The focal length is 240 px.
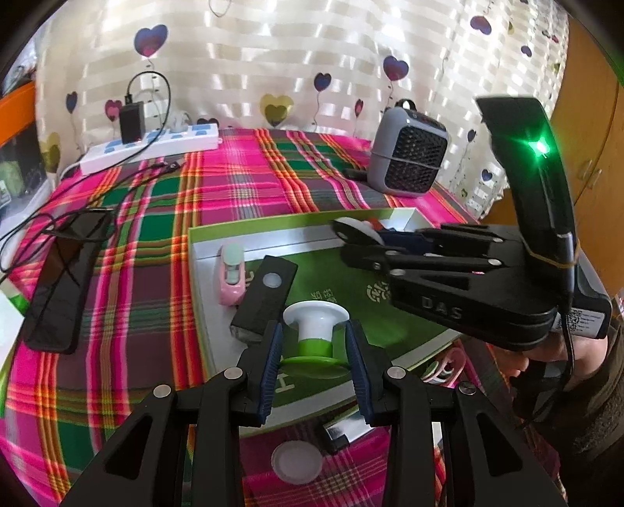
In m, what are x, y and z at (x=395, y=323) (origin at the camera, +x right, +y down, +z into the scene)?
(0.069, 0.048, 0.186)

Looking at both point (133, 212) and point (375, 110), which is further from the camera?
point (375, 110)

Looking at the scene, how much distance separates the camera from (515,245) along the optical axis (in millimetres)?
108

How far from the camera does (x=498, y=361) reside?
6.33 inches

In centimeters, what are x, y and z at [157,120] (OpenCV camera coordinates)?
(-29.6, -27.8, 33.0)

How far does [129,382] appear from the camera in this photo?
0.110 metres

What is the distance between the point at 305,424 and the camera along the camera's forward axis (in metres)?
0.124

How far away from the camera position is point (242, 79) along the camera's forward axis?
1.099 ft

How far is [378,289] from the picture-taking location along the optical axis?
0.675 feet

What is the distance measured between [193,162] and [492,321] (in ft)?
1.202

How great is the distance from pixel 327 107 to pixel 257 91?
0.156 meters

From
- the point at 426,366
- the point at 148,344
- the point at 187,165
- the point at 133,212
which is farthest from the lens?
the point at 187,165

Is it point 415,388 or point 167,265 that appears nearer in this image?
point 415,388

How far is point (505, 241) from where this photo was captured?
0.117 m

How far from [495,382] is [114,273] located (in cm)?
36.6

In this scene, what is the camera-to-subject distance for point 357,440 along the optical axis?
0.121 m

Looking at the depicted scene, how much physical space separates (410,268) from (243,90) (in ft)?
1.457

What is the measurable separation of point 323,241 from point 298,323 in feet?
0.415

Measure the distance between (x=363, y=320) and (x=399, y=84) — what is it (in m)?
0.544

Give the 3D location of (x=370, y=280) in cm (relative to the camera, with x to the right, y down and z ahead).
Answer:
(5.3, 1.4, 21.1)

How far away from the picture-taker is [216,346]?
0.467 feet

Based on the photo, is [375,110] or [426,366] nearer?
[426,366]

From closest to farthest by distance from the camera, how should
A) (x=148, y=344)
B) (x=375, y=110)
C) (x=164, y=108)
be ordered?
(x=148, y=344)
(x=164, y=108)
(x=375, y=110)
